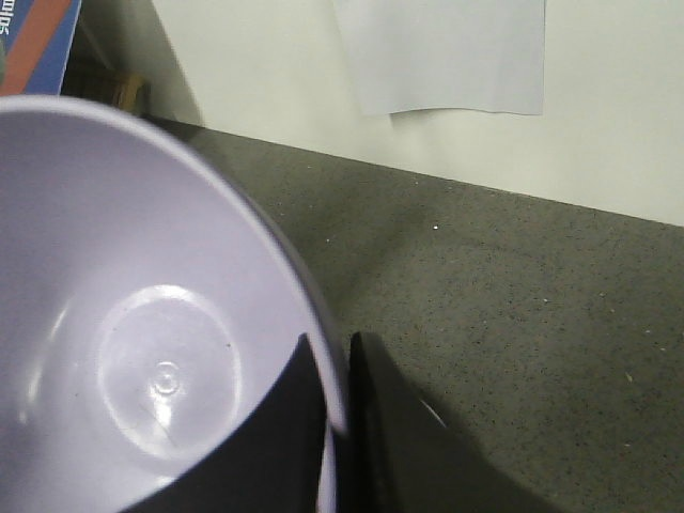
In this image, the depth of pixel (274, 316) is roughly 0.138 meters.
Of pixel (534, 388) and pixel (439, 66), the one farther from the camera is pixel (439, 66).
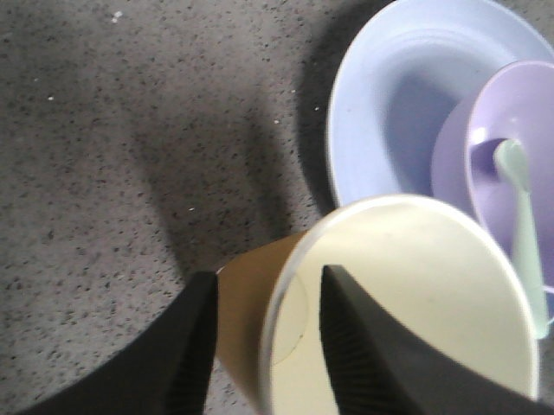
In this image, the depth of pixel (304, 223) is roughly 0.244 meters.
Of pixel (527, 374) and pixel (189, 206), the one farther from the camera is pixel (189, 206).
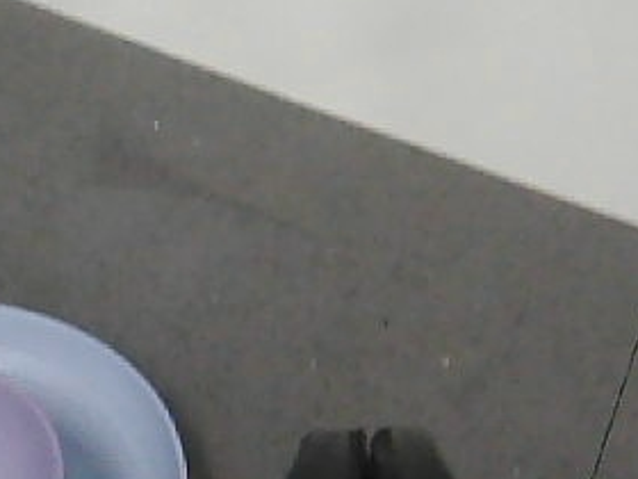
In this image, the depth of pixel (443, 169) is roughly 0.724 meters.
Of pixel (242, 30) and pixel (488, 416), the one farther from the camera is pixel (242, 30).
